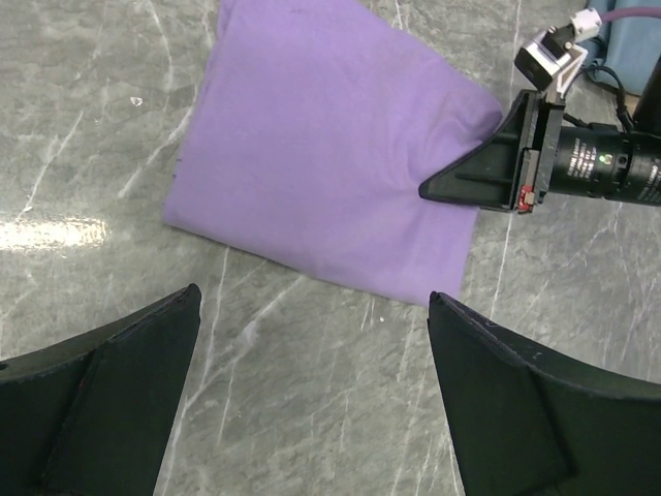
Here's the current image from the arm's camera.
<question>When you look at this picture and think about how far things are from the camera, which would you say is nearer, the spot at pixel (40,134) or the spot at pixel (293,326)?</question>
<answer>The spot at pixel (40,134).</answer>
<question>At what distance from the camera does the spot at pixel (479,273) appear?</question>
<answer>Approximately 42.4cm.</answer>
<question>Measure the straight-line distance from the spot at pixel (492,319) to the spot at pixel (40,134).</question>
<answer>Approximately 42.2cm.</answer>
<question>What's the z-distance of the spot at pixel (265,237) from the camera?</question>
<answer>Approximately 31.2cm.</answer>
<question>Which one's further back, the spot at pixel (241,235) or the spot at pixel (52,378)?</question>
<answer>The spot at pixel (241,235).</answer>
<question>How far away does the spot at pixel (492,319) sit from the point where this was shot?</question>
<answer>Approximately 43.0cm.</answer>
